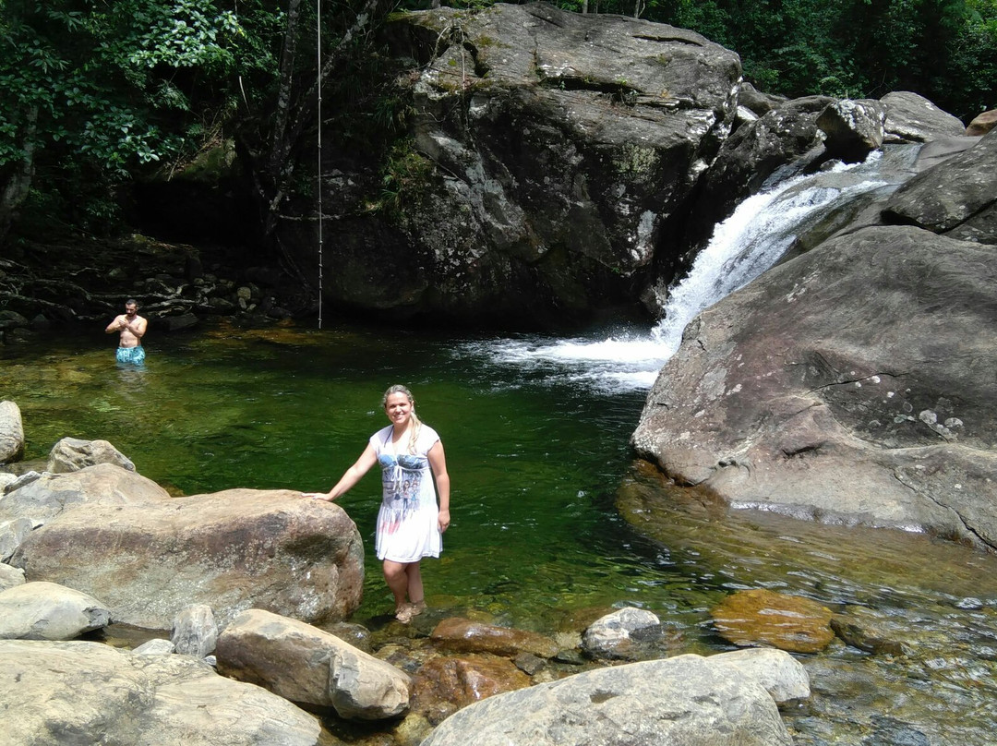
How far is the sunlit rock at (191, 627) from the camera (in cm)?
417.2
